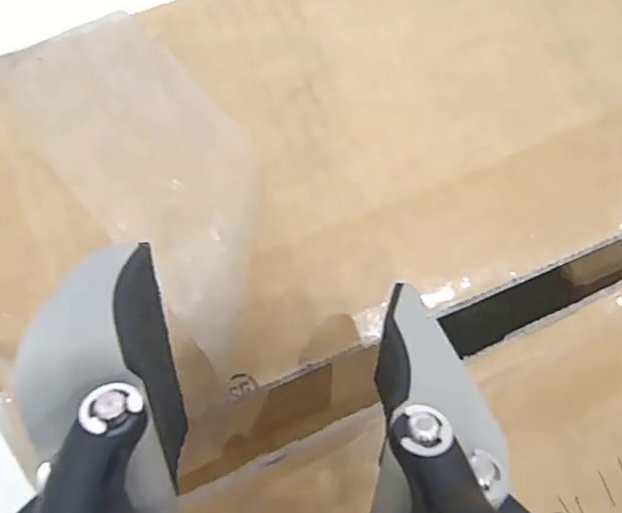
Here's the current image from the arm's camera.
[request] Straight-line distance, the spot at 148,183 to the spot at 377,234, in mm?
[reply] 67
[request] need distance the spot at 130,37 to the spot at 143,142
(in mm)
[reply] 35
[request] What depth would a depth sensor at the camera report for the spot at 148,183, in mm?
[reply] 157
[request] What's the camera depth reading for the spot at 313,113, in mm?
[reply] 166
[request] What is the true 3D distance from the spot at 396,191 to the spot at 602,218, in mm?
[reply] 62
